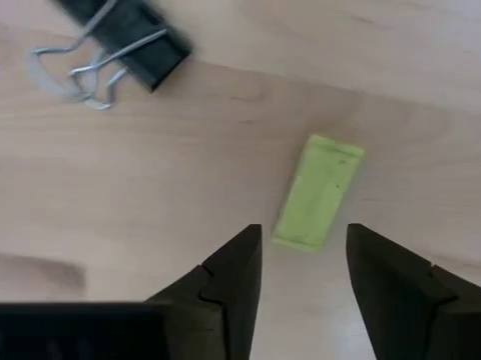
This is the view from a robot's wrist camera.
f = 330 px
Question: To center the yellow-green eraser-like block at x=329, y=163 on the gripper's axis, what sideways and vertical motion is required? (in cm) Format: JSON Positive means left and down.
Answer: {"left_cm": -1.0, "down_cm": -2.0}

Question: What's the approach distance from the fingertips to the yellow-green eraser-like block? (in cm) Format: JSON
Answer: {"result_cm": 1.8}

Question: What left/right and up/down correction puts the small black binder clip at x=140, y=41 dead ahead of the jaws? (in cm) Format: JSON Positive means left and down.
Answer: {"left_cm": 5.1, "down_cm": -6.1}

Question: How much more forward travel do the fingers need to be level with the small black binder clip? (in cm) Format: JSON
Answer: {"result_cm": 1.3}

